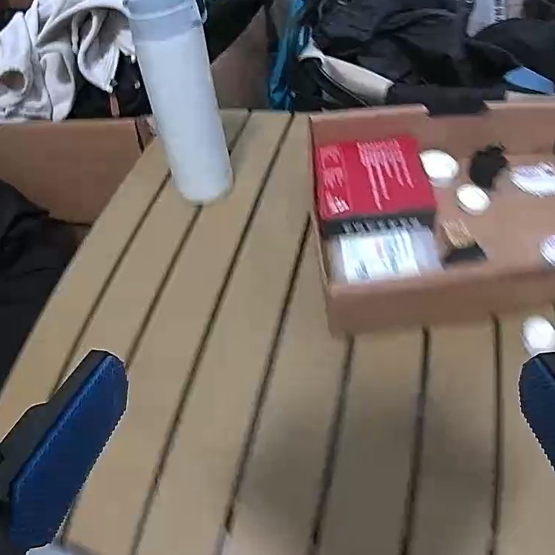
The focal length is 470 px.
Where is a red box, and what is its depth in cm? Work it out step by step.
Pixel: (368, 180)
Edges: (316, 190), (428, 179)
Size in pixels = sqrt((428 - 316)^2 + (190 - 179)^2) = 113 px
Actual size: about 10.4 cm
Distance from the camera = focal length * actual size / size in pixels = 470 * 10.4 / 113 = 43.3 cm
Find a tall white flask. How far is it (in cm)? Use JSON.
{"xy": [166, 23], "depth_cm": 33.7}
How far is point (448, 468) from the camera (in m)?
0.279
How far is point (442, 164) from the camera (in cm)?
46.5
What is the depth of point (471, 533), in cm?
24.4
